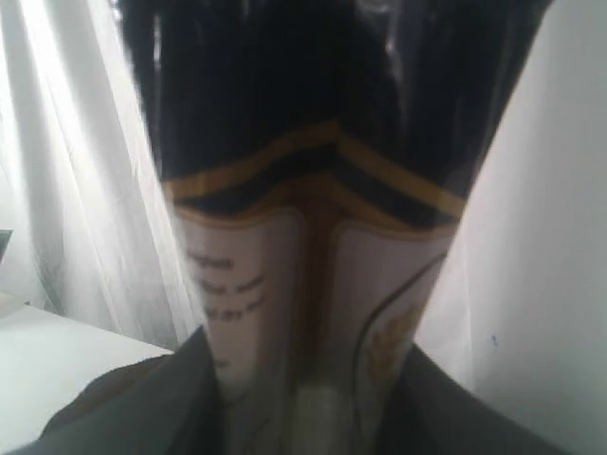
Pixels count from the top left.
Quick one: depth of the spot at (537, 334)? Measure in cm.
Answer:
51.9 cm
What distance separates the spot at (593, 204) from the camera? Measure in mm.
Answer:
447 mm
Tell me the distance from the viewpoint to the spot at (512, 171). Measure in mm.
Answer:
477 mm
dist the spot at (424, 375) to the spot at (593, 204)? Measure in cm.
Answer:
44.6 cm
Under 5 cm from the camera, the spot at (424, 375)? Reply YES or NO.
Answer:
NO
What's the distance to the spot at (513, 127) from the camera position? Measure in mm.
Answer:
464 mm
